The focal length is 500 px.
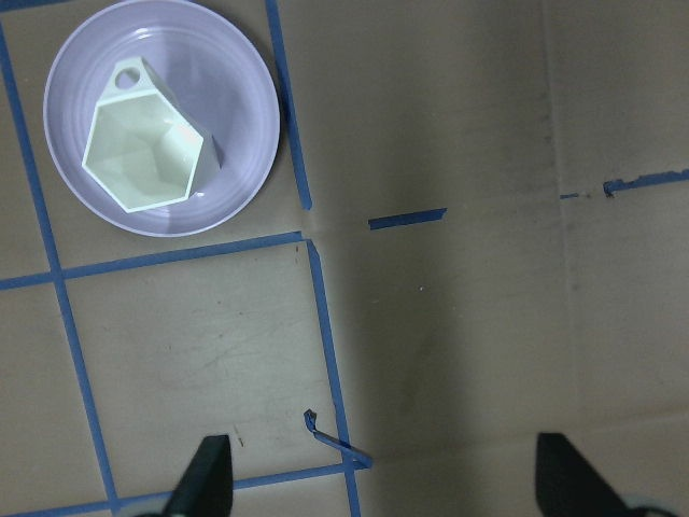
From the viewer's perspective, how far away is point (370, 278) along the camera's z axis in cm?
47.5

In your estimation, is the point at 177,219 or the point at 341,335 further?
the point at 341,335

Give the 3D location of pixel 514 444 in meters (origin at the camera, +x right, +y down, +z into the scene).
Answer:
(0.168, 0.190, 0.507)

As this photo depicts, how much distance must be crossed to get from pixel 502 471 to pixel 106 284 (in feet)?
1.424

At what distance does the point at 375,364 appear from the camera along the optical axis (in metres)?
0.489

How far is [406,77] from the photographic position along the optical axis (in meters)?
0.448

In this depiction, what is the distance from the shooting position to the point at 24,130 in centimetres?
44.6

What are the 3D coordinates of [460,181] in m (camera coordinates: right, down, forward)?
(0.103, -0.071, 0.464)

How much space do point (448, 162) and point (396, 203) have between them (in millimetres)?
61

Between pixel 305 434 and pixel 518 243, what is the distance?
11.05 inches

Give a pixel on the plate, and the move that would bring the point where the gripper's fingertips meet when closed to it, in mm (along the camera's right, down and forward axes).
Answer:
[237,93], offset (-111, -204, 281)

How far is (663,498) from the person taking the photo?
20.57 inches

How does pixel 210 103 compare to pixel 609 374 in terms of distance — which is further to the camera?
pixel 609 374

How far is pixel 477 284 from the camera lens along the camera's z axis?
480 mm

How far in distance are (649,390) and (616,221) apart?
17.9 cm

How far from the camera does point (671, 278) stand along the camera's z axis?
485 millimetres

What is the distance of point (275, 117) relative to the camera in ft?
1.425
